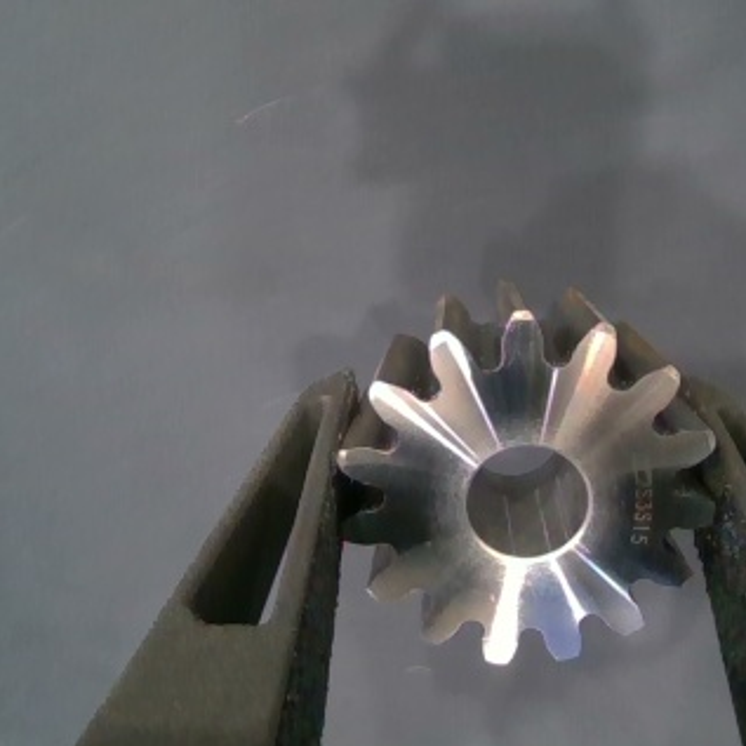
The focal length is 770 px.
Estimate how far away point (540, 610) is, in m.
0.104
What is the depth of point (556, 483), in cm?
10.7
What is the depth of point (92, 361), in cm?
19.0
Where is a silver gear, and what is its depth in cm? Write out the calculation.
Position in the image: (573, 485)
Edge pixels: (369, 526), (714, 442)
Apparent size = sqrt((714 - 369)**2 + (526 - 442)**2) = 355 px
Physical size ~ 4.7 cm
Depth = focal length * physical size / apparent size = 770 * 4.7 / 355 = 10.2 cm
